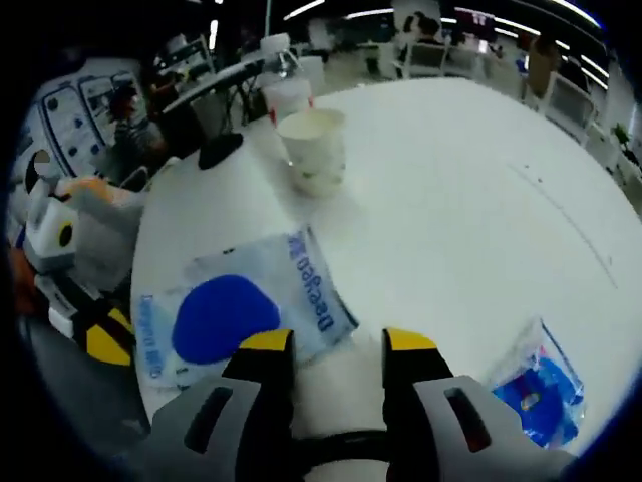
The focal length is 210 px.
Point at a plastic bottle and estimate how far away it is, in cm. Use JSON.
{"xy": [286, 87], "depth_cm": 18.7}
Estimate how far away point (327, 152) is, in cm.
17.7
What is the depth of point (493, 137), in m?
0.283
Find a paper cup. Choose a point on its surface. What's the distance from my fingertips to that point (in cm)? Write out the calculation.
Where the fingertips would meet: pixel (348, 322), depth ~ 12.8 cm
Paper cup: pixel (311, 133), depth ~ 16.9 cm
Forward = object depth - fingertip depth = 16.9 - 12.8 = 4.1 cm
Right of the fingertips ~ -2.8 cm
Down from the fingertips ~ -14.4 cm
Total distance = sqrt(forward**2 + right**2 + down**2) = sqrt(4.1**2 + (-2.8)**2 + (-14.4)**2) = 15.2 cm
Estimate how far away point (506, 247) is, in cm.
15.9
